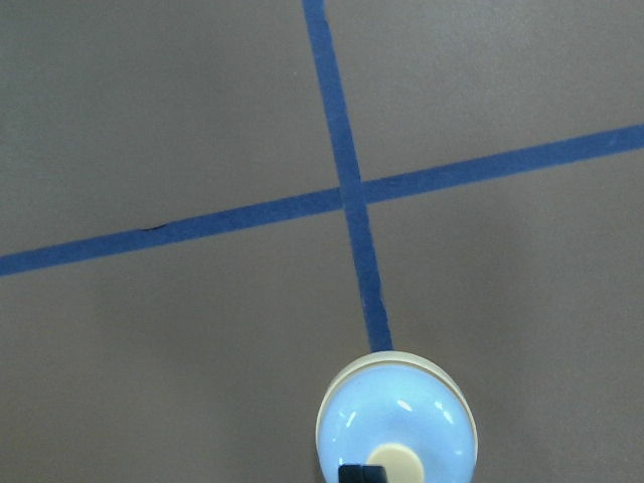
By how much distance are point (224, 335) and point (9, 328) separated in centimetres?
11.3

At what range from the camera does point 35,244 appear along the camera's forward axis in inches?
9.14

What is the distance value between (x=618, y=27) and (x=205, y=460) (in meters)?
0.262

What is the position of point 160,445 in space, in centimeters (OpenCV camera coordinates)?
(-7.6, 9.7, 21.8)

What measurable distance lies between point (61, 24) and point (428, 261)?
216 millimetres

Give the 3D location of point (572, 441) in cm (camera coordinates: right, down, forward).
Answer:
(10.3, 8.3, 19.1)

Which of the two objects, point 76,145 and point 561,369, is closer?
point 561,369

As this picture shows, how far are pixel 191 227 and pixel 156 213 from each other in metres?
0.019

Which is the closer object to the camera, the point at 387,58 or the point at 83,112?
the point at 387,58

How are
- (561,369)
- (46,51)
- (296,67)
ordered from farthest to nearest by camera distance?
(46,51) → (296,67) → (561,369)

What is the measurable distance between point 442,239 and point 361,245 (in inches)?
1.38

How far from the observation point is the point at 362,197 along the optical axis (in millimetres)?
208

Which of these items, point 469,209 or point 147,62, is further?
point 147,62

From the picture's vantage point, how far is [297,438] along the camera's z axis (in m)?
0.208

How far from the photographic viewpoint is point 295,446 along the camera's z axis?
20.8 cm

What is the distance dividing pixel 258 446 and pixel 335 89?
0.546ft

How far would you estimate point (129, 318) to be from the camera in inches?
8.77

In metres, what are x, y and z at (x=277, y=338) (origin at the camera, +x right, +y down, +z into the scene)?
(-0.021, 0.045, 0.212)

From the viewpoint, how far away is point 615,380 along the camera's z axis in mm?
189

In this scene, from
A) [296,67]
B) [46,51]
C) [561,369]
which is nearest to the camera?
[561,369]

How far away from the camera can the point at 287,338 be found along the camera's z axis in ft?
0.692

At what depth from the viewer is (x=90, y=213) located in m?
0.228

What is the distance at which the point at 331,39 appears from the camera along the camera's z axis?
0.213 meters
